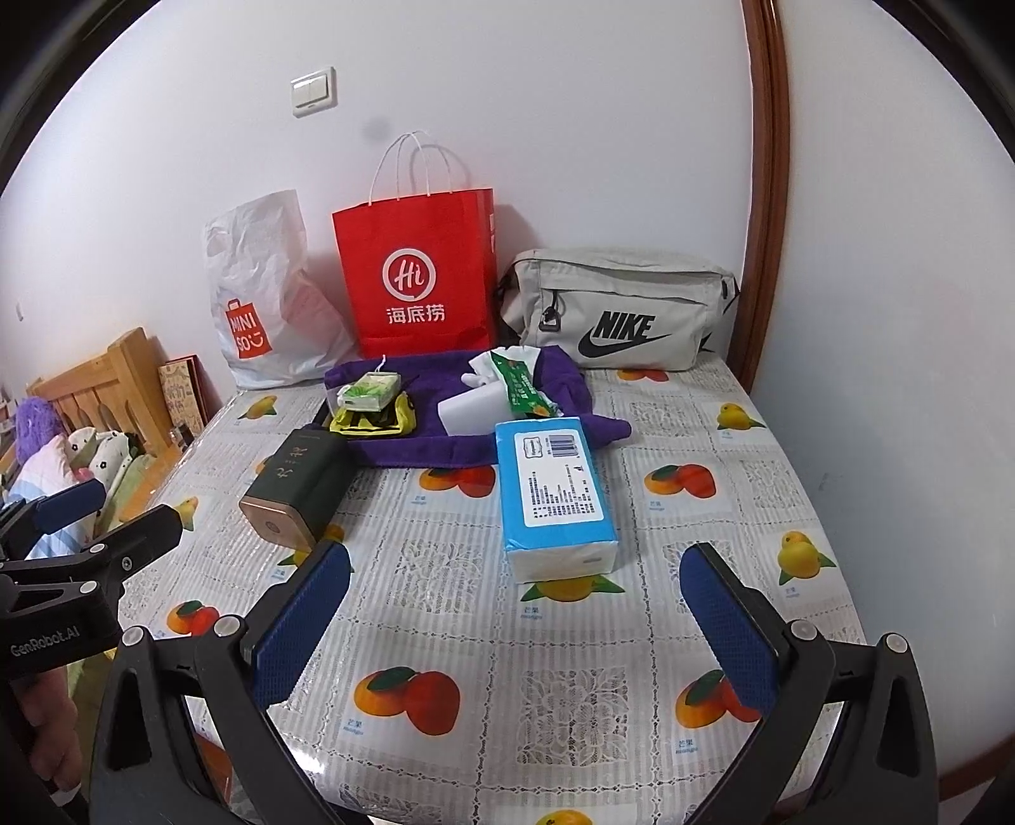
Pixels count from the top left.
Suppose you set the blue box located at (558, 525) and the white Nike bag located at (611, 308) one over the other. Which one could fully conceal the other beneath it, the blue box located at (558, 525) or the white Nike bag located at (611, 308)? the white Nike bag
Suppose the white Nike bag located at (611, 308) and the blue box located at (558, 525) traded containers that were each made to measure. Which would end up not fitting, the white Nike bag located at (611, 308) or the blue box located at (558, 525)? the white Nike bag
